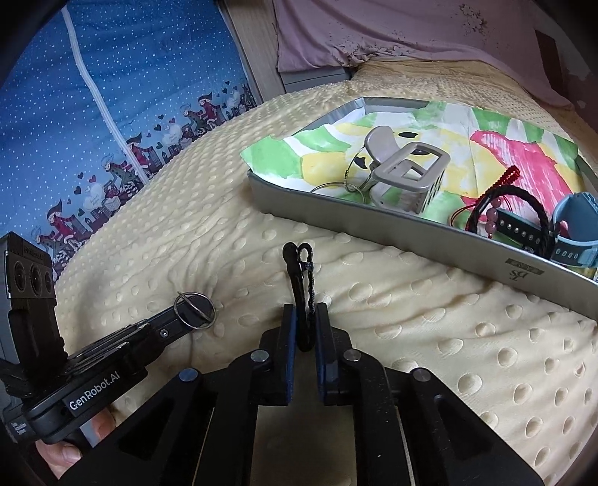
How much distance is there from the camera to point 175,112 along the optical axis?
2.228 ft

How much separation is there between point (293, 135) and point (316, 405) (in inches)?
8.33

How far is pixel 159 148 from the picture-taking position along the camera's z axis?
26.70 inches

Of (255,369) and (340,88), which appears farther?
(340,88)

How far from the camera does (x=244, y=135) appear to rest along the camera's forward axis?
1.065 feet

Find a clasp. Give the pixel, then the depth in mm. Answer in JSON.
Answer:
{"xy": [302, 262], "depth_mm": 125}

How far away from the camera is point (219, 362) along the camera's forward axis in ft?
0.357

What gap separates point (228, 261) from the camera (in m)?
0.147

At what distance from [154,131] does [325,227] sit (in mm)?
865

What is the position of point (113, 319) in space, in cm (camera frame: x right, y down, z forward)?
(-16.0, 5.7, 14.1)

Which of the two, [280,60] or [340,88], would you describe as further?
[280,60]

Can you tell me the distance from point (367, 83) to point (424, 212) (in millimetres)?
648

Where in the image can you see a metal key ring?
(195, 305)

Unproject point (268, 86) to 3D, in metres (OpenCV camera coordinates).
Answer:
(-0.190, -0.995, 1.114)

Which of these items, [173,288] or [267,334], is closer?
[267,334]

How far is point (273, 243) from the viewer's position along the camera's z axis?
0.478 feet

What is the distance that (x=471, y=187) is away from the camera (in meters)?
0.143

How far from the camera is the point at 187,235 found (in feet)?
0.596

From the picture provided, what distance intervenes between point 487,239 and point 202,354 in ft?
0.517
